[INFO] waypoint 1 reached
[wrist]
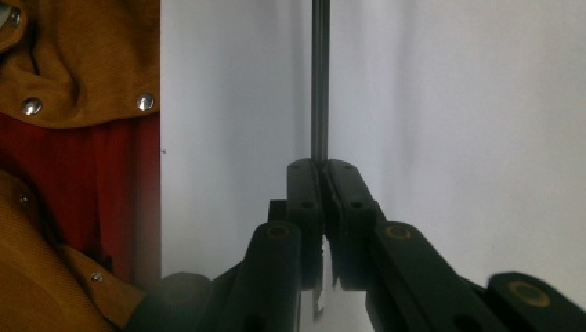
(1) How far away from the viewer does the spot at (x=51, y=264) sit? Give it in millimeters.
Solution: about 214 mm
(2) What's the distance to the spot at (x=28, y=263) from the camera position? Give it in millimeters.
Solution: about 208 mm
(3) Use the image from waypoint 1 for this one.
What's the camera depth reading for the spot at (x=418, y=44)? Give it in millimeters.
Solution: about 153 mm
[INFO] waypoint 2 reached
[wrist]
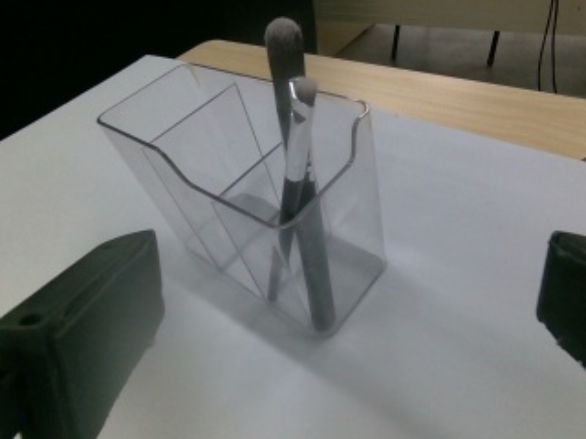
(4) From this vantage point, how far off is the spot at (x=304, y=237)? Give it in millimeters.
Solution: about 147 mm
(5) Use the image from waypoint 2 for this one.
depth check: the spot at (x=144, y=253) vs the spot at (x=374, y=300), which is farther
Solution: the spot at (x=374, y=300)
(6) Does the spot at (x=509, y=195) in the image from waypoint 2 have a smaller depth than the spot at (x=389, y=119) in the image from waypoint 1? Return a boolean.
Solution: false
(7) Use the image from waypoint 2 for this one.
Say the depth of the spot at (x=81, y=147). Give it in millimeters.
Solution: about 401 mm
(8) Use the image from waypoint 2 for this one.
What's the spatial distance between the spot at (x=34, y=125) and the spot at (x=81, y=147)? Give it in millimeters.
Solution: about 117 mm
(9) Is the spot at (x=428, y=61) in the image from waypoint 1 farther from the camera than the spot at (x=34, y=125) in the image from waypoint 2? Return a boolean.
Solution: false
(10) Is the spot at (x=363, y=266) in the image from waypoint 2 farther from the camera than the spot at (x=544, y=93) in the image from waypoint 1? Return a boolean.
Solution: true
